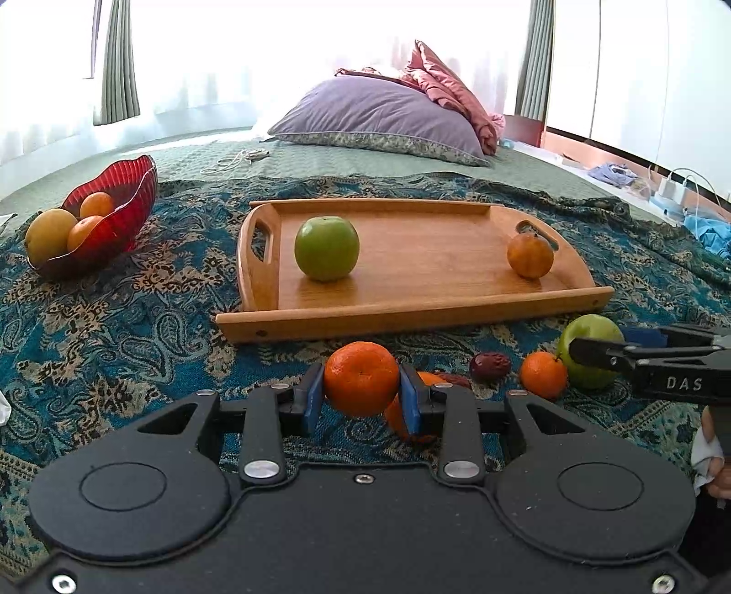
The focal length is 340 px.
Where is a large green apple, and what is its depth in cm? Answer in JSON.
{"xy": [325, 242], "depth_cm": 27.3}
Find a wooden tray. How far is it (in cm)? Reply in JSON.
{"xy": [432, 265], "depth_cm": 33.7}
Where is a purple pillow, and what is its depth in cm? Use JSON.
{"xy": [354, 112], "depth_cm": 92.5}
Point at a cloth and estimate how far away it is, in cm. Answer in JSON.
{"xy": [612, 174], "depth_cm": 95.4}
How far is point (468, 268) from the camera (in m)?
0.33
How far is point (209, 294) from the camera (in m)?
0.28
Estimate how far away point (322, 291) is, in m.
0.28
